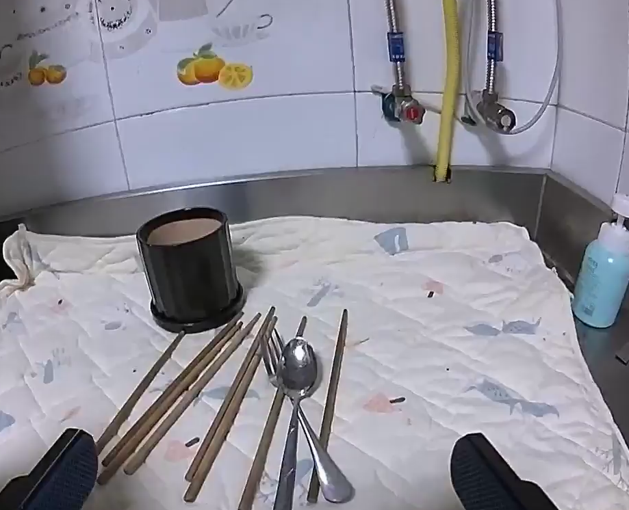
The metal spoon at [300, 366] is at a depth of fourteen inches.
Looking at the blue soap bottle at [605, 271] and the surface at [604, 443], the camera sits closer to the surface at [604, 443].
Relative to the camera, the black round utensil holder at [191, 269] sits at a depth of sixteen inches.
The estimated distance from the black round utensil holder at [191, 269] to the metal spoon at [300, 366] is six inches.
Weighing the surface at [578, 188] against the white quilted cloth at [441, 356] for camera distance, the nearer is the white quilted cloth at [441, 356].
